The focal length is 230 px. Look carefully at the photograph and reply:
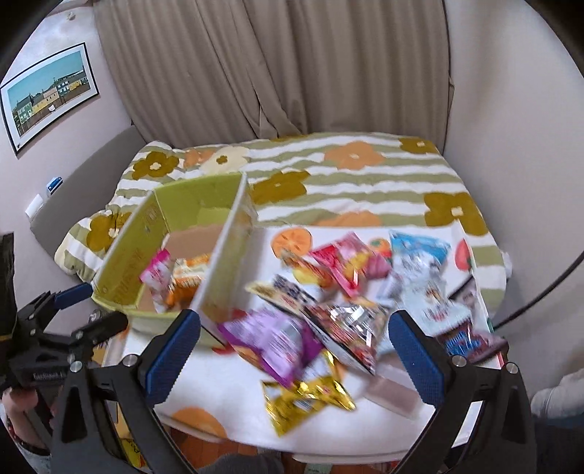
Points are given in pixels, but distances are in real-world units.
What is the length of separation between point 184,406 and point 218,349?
0.374 feet

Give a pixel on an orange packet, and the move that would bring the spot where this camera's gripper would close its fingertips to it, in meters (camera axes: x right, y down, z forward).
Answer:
(186,280), offset (-0.168, 0.015, 0.195)

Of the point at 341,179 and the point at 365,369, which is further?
the point at 341,179

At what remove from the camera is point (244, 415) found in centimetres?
23.4

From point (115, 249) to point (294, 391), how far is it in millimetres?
393

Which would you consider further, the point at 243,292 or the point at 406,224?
the point at 406,224

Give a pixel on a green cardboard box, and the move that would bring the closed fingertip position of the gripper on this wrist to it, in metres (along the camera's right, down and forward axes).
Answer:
(120,255), offset (-0.338, -0.022, 0.219)

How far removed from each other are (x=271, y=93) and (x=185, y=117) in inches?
23.80

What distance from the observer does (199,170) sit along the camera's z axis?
3.356 ft

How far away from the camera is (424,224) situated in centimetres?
59.7

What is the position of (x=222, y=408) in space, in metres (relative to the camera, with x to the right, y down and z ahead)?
(-0.098, 0.224, 0.244)

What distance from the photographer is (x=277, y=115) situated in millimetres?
1100

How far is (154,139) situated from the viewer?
1.220 metres

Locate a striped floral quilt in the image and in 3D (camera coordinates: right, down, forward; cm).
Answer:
(365, 175), at (28.2, -28.2, 80.6)

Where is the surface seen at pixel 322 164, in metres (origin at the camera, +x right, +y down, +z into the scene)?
(0.125, -0.349, 0.889)

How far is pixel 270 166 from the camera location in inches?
37.00

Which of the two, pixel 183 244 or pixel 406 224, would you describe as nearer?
pixel 183 244

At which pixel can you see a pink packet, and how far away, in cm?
[157, 274], 33.1 cm

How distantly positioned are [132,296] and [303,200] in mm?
593

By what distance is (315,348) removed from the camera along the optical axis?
24.8cm

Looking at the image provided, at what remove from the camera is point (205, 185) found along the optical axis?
42.8cm
